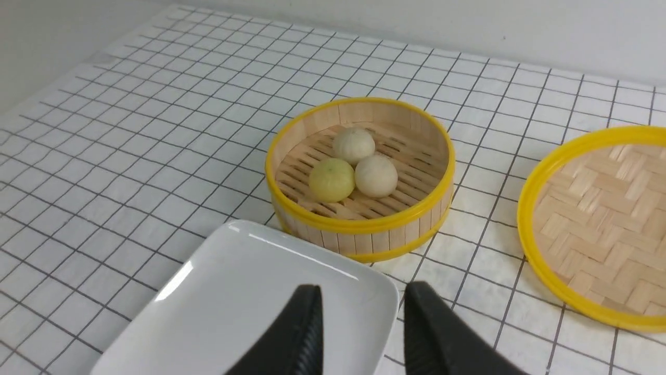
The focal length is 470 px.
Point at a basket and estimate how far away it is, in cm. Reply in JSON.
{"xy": [371, 229], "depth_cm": 48.5}
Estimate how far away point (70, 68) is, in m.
0.917
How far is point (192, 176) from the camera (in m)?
0.657
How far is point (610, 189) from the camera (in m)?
0.504
